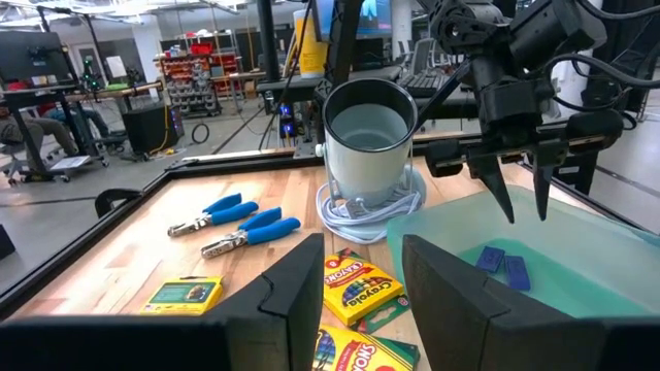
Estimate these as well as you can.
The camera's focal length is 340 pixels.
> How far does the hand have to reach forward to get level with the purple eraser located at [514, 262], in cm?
Roughly 21.1 cm.
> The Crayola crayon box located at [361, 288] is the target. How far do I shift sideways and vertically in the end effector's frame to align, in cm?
The gripper should go 1.8 cm right and 15.3 cm down.
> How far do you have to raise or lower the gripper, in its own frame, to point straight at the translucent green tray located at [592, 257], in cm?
It's 11.8 cm down.
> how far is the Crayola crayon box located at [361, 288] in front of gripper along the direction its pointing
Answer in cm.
18.5 cm from the fingertips.
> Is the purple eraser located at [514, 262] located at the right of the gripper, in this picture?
yes
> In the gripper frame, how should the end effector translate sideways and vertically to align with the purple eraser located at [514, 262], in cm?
In the gripper's own frame, pointing the fingers straight at the purple eraser located at [514, 262] calls for a shift of 18.3 cm right and 14.0 cm down.
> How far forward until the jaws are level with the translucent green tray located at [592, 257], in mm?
Roughly 186 mm.
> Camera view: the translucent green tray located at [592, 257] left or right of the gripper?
right
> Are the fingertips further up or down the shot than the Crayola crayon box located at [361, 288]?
In the shot, the fingertips appear further up.
